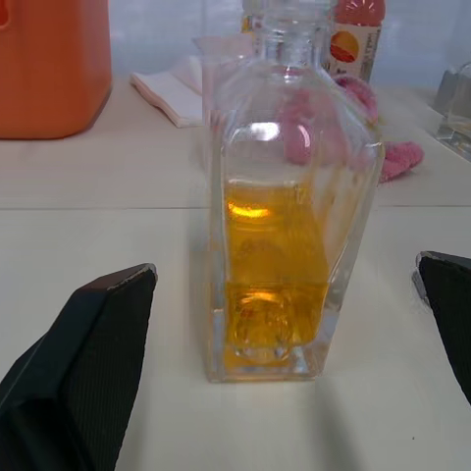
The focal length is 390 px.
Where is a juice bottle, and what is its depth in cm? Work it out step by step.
Pixel: (357, 17)
Endpoints: (333, 32), (376, 41)
Span in the image = √((376 - 333)² + (41 - 32)²) = 44 px
True span ≈ 5.5 cm
Distance = focal length · true span / span in the image = 390 · 5.5 / 44 = 48.8 cm
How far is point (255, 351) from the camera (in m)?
0.16
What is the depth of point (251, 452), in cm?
14.6
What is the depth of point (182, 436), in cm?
14.9
